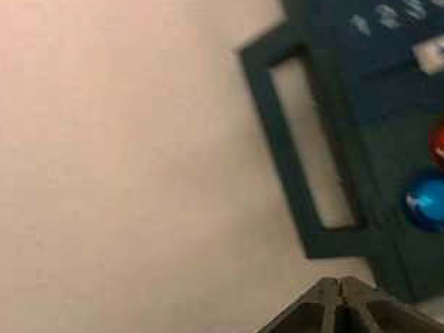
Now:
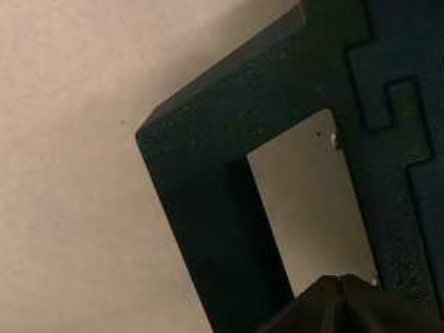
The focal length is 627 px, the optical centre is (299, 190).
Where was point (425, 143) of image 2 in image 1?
[339, 48]
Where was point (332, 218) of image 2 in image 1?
[318, 160]
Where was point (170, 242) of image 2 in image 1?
[234, 178]
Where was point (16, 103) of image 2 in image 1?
[162, 105]
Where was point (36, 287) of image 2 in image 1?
[160, 208]
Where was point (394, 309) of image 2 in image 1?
on the gripper
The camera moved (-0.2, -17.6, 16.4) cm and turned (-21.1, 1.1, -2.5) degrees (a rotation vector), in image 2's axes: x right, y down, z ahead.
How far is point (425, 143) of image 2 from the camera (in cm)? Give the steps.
In image 1: (339, 48)
Lens distortion: small
Corrected for the turn = (339, 48) rotated by (21.1, -1.1, 2.5) degrees = (346, -228)
Disparity in y = -228 − 143 = -371 px
Pixels from centre = -228 − 190 = -418 px
Depth = (focal length × move down − pixels from centre × move ahead) / disparity = (627 × (-17.6) − (-418) × 16.4) / (-371) = (-11035.2 − (-6855.2)) / (-371) = -4180 / (-371) = 11.3 cm
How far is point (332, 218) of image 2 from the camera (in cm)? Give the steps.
In image 1: (318, 160)
Lens distortion: small
Corrected for the turn = (318, 160) rotated by (21.1, -1.1, 2.5) degrees = (314, -86)
Disparity in y = -86 − 218 = -304 px
Pixels from centre = -86 − 190 = -276 px
Depth = (focal length × move down − pixels from centre × move ahead) / disparity = (627 × (-17.6) − (-276) × 16.4) / (-304) = (-11035.2 − (-4526.4)) / (-304) = -6508.8 / (-304) = 21.4 cm
